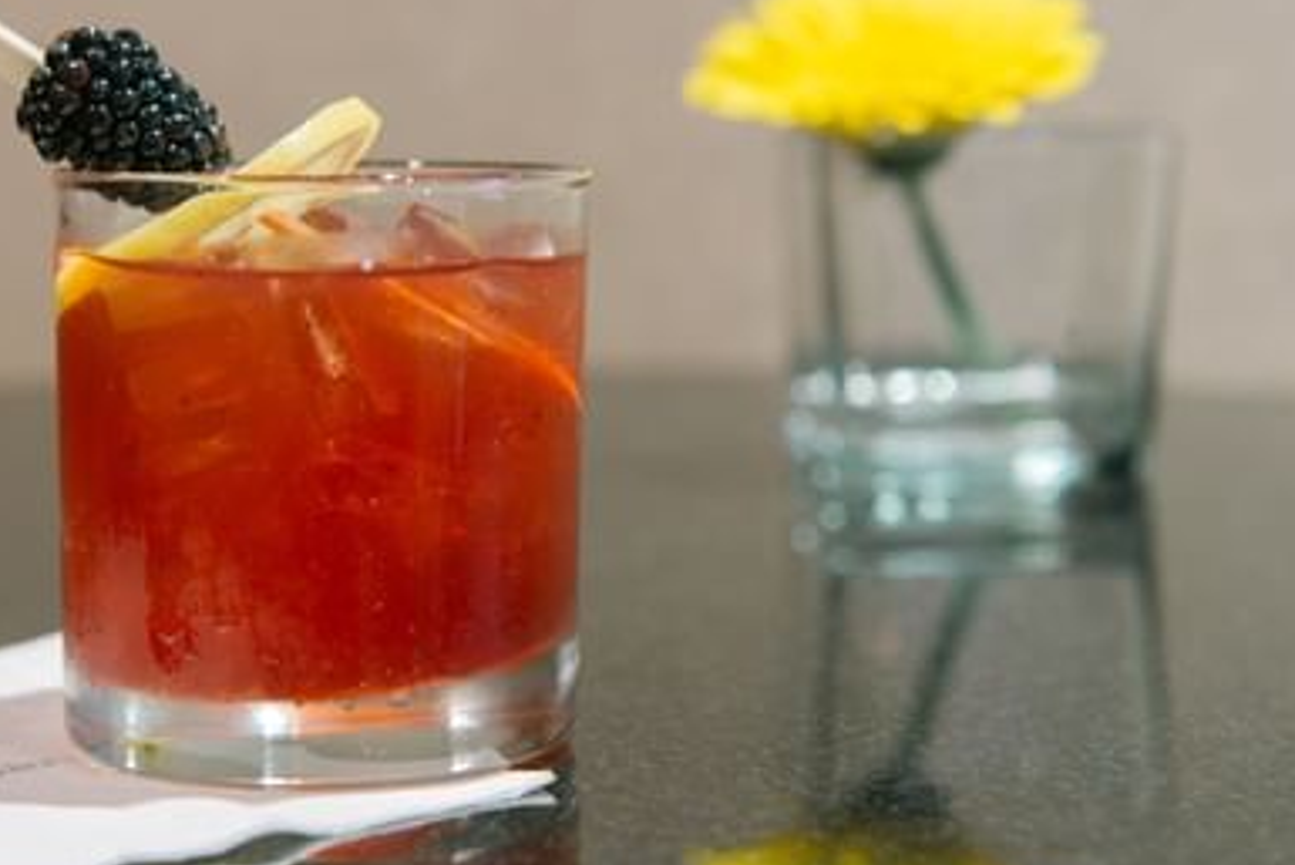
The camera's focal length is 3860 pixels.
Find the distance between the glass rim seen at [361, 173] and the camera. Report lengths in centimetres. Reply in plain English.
In camera coordinates, the glass rim seen at [361, 173] has a depth of 58.8cm.

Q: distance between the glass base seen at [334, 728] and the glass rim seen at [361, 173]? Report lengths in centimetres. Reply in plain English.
A straight line from the glass base seen at [334, 728] to the glass rim seen at [361, 173] would be 8.4cm long.

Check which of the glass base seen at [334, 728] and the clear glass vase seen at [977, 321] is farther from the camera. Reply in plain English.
Of the glass base seen at [334, 728] and the clear glass vase seen at [977, 321], the one sitting further away is the clear glass vase.

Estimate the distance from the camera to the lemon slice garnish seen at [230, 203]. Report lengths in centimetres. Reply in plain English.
The lemon slice garnish seen at [230, 203] lies at roughly 56.6cm from the camera.

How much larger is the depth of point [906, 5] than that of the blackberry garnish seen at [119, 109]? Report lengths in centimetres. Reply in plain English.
The front-to-back separation from the blackberry garnish seen at [119, 109] back to point [906, 5] is 28.5cm.

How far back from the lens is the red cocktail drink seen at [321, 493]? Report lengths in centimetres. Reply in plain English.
The estimated depth of the red cocktail drink seen at [321, 493] from the camera is 57.4cm.

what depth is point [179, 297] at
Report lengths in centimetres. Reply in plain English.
The range from the camera to point [179, 297] is 57.8cm.

